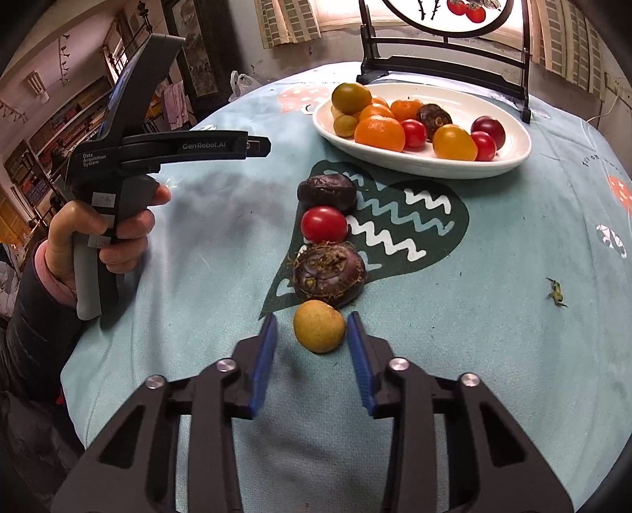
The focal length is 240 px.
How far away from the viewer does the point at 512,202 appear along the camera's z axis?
155 millimetres

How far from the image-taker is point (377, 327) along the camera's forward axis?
12.6 cm

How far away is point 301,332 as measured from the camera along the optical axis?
0.376ft

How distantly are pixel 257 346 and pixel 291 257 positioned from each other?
85 mm

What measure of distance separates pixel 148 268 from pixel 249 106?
37.3 centimetres

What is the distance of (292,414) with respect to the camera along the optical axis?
10.4 cm

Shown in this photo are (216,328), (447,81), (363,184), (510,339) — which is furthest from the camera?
(447,81)

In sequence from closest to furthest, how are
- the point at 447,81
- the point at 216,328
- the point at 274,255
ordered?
the point at 216,328 < the point at 274,255 < the point at 447,81

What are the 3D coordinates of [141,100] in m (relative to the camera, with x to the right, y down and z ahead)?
(-0.110, -0.101, 0.101)

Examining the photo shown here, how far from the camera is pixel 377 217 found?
0.17m

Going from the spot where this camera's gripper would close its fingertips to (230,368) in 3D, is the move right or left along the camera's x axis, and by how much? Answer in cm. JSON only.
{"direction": "left", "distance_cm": 3.0}

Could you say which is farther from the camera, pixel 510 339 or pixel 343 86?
pixel 343 86

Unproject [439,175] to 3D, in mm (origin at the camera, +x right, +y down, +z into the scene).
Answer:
(98, -64, 162)

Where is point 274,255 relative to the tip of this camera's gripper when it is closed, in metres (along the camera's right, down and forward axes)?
(-0.029, -0.038, 0.042)

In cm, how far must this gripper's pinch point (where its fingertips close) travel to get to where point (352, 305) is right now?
2.4

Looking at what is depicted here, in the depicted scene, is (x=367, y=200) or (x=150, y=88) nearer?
(x=150, y=88)

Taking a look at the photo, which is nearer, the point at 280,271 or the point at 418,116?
the point at 280,271

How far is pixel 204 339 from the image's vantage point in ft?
0.46

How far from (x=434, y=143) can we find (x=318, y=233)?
13.5cm

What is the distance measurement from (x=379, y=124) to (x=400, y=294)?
14.1 cm

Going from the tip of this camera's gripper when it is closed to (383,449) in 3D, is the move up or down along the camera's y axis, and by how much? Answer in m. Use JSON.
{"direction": "down", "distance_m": 0.054}

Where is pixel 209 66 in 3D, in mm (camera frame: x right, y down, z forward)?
(-687, -1263, 1118)

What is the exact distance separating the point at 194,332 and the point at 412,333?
0.14 m

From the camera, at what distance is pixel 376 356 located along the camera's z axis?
8.2 centimetres

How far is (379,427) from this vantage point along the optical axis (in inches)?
3.63

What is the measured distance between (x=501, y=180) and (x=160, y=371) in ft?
1.07

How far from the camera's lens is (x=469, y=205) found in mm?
163
